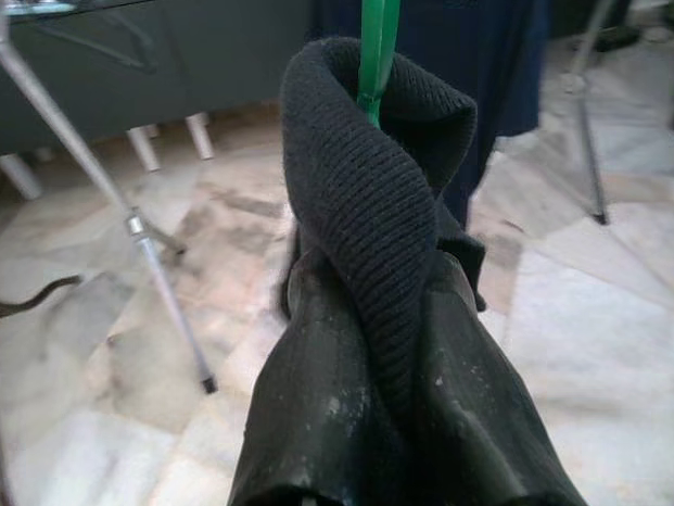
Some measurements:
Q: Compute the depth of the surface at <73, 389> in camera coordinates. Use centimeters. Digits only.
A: 92.0
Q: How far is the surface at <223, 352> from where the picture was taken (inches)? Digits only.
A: 37.2
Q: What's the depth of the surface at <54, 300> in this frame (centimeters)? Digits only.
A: 110.8
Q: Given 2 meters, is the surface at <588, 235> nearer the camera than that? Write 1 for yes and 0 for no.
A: 1
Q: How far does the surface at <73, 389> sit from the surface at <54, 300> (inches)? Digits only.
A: 11.8
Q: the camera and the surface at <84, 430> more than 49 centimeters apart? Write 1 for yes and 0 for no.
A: 1
